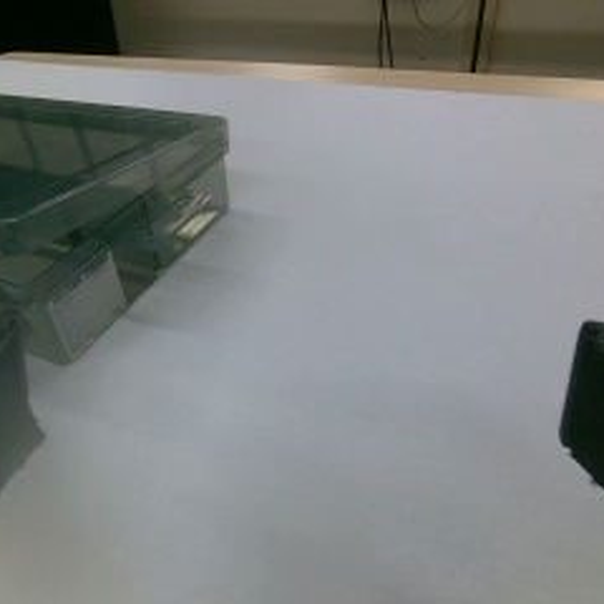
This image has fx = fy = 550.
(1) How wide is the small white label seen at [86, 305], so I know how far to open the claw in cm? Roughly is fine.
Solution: approx. 3 centimeters
